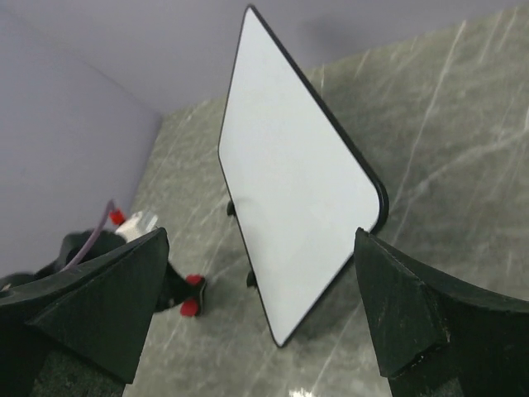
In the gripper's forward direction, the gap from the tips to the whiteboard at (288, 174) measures 0.185 m.
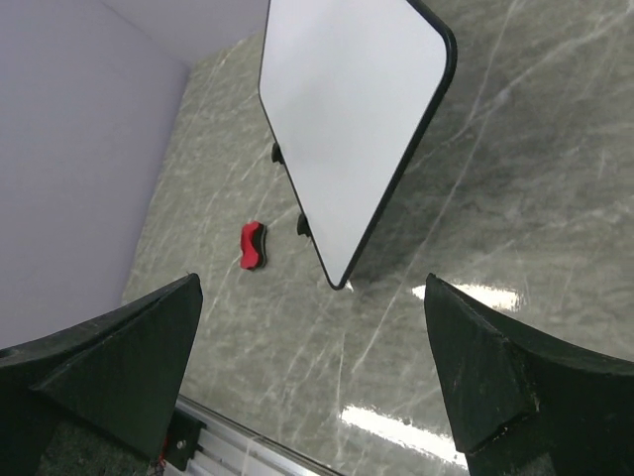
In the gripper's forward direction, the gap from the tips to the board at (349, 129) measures 0.247 m.
